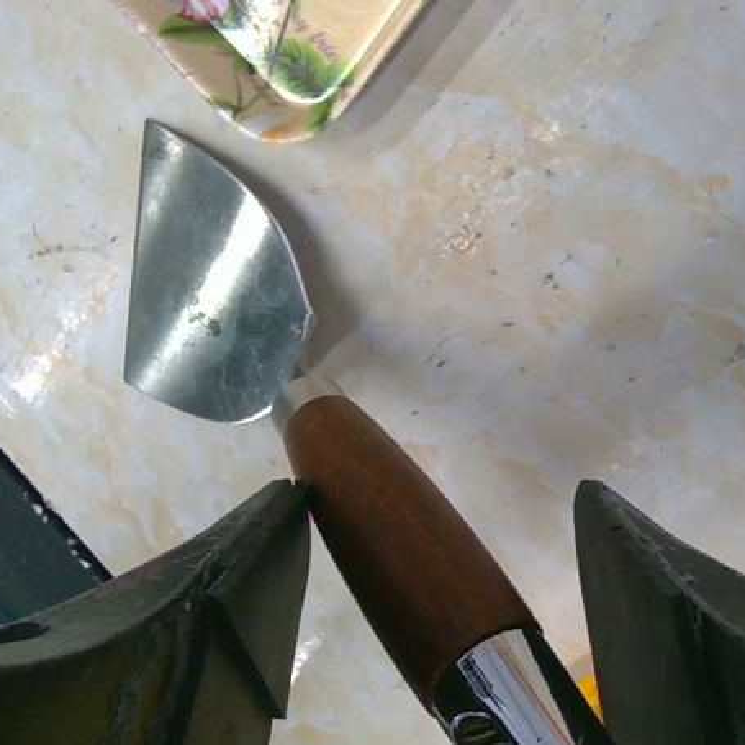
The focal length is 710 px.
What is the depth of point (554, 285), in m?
0.190
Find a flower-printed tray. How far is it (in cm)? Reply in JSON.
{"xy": [277, 58], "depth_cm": 19.2}
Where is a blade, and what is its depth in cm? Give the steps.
Position in the image: (220, 303)
Opposite edges: (211, 420), (232, 174)
Size in pixels = sqrt((232 - 211)**2 + (420 - 174)**2) = 247 px
Actual size ~ 8.2 cm
Distance = focal length * actual size / size in pixels = 710 * 8.2 / 247 = 23.6 cm
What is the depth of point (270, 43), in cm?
19.1
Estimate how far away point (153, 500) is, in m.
0.269
